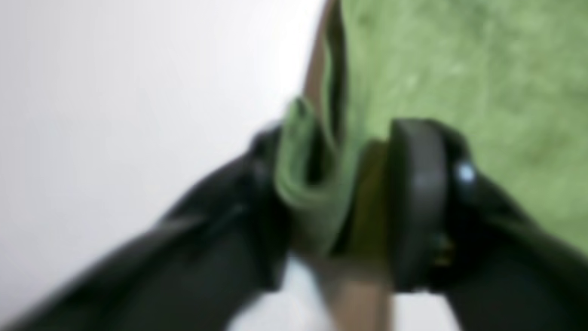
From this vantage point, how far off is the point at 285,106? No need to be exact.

approx. 12 centimeters

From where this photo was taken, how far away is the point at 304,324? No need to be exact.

approx. 12 centimeters

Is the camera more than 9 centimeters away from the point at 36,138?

yes

